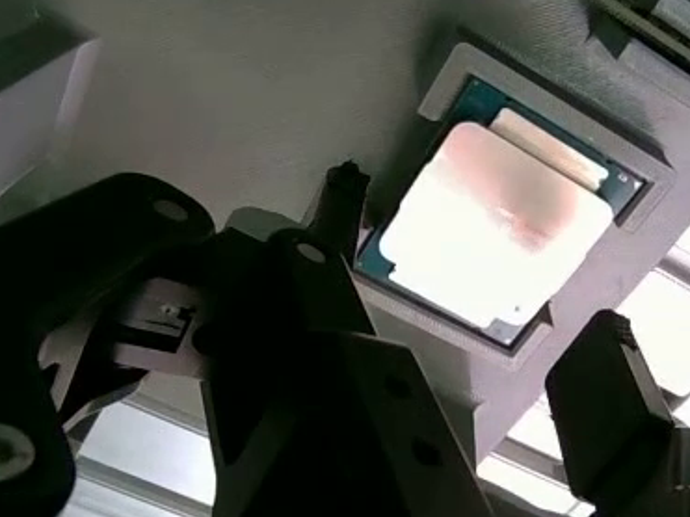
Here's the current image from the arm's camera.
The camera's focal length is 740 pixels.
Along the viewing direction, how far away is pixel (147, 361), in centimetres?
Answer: Roughly 11.2 centimetres.
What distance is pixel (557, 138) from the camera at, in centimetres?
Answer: Roughly 16.0 centimetres.
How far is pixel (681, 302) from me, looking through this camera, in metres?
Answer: Roughly 0.195 metres.
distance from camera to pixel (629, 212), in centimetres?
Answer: Roughly 16.5 centimetres.
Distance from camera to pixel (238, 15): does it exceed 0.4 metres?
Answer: No.
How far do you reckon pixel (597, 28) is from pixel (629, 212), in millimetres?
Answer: Roughly 41 millimetres.
